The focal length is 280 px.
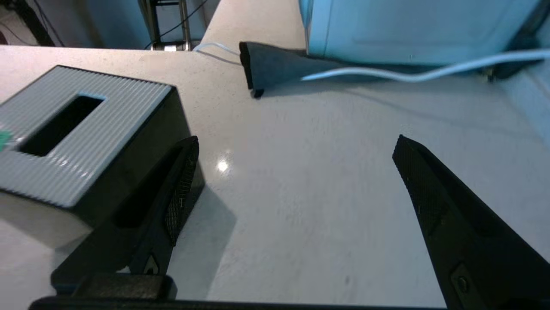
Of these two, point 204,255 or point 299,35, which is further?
point 299,35

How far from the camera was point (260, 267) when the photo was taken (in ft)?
0.945

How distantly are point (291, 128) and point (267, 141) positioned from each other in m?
0.042

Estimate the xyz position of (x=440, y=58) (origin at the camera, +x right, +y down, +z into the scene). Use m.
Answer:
(0.241, -0.144, 0.409)

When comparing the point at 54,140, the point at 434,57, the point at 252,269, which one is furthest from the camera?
the point at 434,57

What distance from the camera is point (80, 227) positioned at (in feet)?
0.573

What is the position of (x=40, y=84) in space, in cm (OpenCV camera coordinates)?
(-18.8, -5.7, 21.8)

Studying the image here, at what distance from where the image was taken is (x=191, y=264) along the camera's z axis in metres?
0.287

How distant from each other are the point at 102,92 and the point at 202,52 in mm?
356

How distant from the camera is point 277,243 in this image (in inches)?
12.03

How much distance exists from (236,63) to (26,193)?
404mm

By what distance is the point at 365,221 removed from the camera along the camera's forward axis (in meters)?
0.326

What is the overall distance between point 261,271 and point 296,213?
7.8 cm

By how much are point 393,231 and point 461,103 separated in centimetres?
24.8

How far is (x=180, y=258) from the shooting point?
0.954 ft

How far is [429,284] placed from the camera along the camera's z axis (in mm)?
281

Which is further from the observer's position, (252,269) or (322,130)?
(322,130)

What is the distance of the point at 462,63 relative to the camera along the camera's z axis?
404 mm

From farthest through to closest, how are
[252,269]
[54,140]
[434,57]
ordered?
[434,57] → [252,269] → [54,140]

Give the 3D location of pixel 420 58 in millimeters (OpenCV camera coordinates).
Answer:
(212, -145, 412)

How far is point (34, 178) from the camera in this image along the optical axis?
0.164m

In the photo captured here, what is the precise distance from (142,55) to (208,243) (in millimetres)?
427
